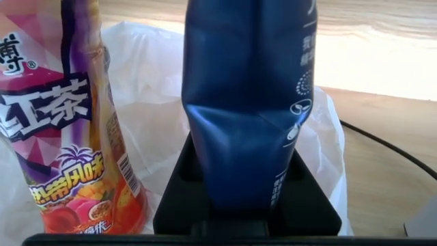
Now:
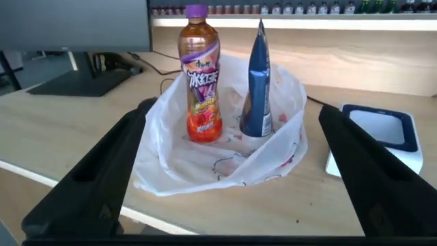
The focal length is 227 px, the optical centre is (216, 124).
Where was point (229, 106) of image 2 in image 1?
[177, 137]
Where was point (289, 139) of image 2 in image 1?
out of view
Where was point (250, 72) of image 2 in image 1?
[191, 103]
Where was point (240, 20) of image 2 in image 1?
out of view
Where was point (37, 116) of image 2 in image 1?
out of view
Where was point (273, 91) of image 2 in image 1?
hidden
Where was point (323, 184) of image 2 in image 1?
out of view
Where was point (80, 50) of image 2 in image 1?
out of view
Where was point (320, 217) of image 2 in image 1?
out of view
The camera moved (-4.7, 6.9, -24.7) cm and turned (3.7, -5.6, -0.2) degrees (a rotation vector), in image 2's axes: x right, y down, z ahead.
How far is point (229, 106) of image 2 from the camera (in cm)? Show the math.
In image 1: (177, 137)
Lens distortion: small
Corrected for the turn = (177, 137) rotated by (-3.7, 5.6, 0.2) degrees = (199, 151)
Disparity in y = 151 - 106 = 45 px
Pixels from centre = 151 - 124 = 27 px
Depth = (focal length × move down - pixels from centre × move ahead) / disparity = (227 × 6.9 - 27 × (-24.7)) / 45 = (1566.3 - (-666.9)) / 45 = 2233.2 / 45 = 49.6 cm
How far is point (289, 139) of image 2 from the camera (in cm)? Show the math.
In image 1: out of view, so can't triangulate
Estimated depth ≈ 35.3 cm
